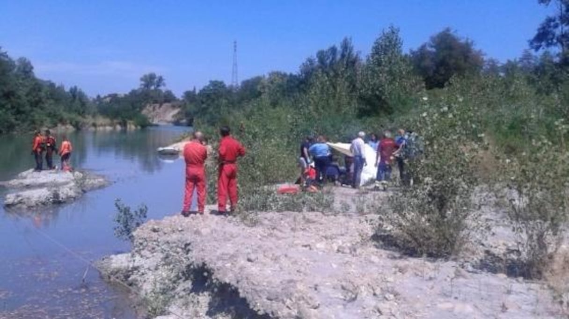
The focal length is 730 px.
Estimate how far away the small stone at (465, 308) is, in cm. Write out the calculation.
Endpoints: (454, 308), (473, 309)
Real span ≈ 19.7 cm
Span in pixels = √((473 - 454)² + (309 - 308)²) = 19 px
Depth = focal length · real span / span in pixels = 730 · 19.7 / 19 = 756.9 cm
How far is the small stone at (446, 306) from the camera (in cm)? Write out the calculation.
Endpoints: (436, 306), (454, 306)
Real span ≈ 17.6 cm
Span in pixels = 454 - 436 = 18 px
Depth = focal length · real span / span in pixels = 730 · 17.6 / 18 = 713.8 cm
